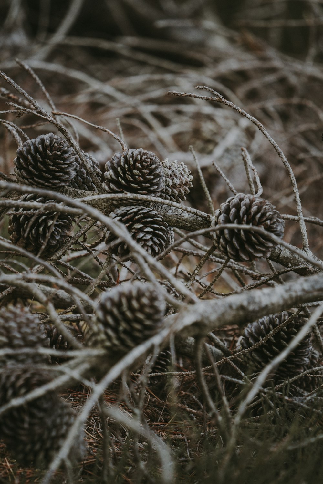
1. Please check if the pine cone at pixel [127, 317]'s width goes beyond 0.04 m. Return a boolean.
True
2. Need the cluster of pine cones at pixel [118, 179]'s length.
About 0.20 m
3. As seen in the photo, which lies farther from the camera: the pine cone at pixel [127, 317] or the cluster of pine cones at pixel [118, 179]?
The cluster of pine cones
